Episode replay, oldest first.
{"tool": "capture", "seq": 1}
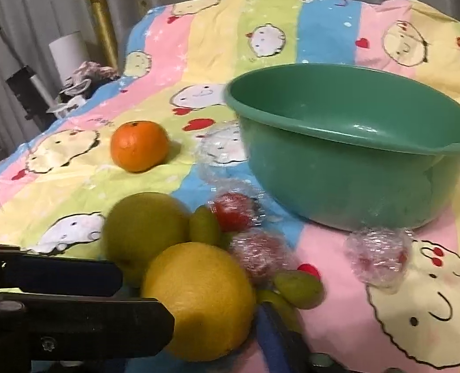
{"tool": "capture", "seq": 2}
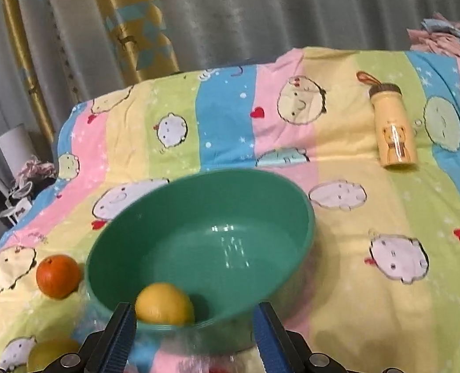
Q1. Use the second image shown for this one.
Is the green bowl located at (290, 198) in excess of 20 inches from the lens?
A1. no

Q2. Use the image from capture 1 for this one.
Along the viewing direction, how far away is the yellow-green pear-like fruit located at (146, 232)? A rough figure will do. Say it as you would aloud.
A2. five inches

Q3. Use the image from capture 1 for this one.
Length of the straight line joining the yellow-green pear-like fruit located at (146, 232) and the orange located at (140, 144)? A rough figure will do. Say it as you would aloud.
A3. six inches

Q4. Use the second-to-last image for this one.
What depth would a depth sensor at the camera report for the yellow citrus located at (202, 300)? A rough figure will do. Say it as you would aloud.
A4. four inches

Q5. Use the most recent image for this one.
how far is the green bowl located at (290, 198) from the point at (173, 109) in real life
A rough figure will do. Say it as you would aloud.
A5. sixteen inches

